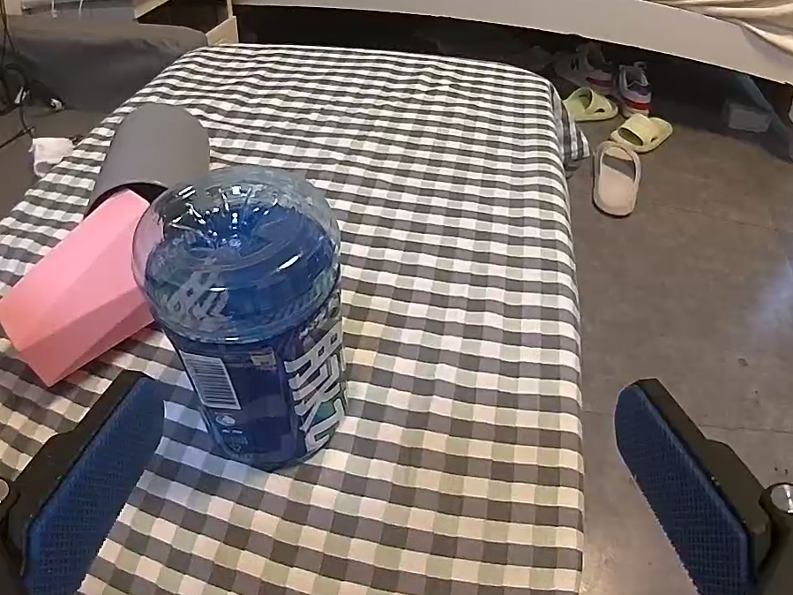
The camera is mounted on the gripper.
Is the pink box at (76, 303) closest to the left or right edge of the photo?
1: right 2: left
2
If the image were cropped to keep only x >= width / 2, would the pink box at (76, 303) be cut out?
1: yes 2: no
1
